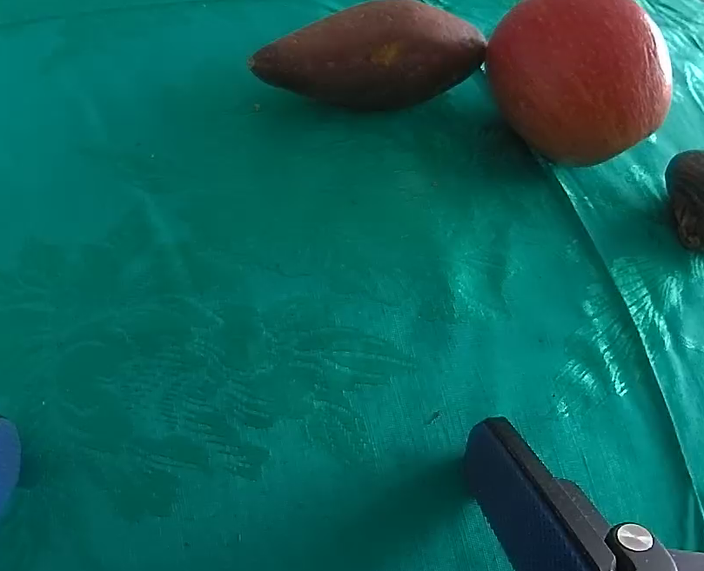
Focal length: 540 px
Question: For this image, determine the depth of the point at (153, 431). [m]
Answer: 0.110 m

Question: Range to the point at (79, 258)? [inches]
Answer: 5.2 in

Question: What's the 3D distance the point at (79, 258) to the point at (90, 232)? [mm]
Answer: 9 mm

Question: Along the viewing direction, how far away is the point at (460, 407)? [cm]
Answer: 12.6 cm

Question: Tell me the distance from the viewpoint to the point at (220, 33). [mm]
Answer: 207 mm

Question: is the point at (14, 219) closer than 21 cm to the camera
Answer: yes

